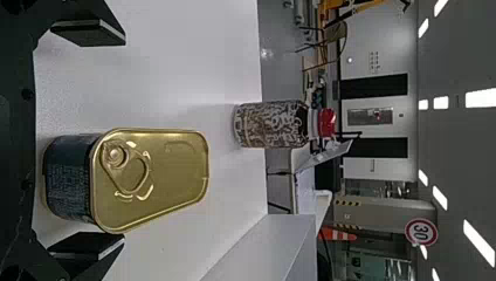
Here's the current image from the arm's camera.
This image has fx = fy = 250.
Q: Need to know how long the tin @ (x=126, y=175) is before moving on.
A: 0.11 m
Q: Who is nearer to the camera, the red-rimmed round sign @ (x=420, y=230) or the tin @ (x=126, y=175)?
A: The tin
Q: The tin @ (x=126, y=175) width?
A: 0.06 m
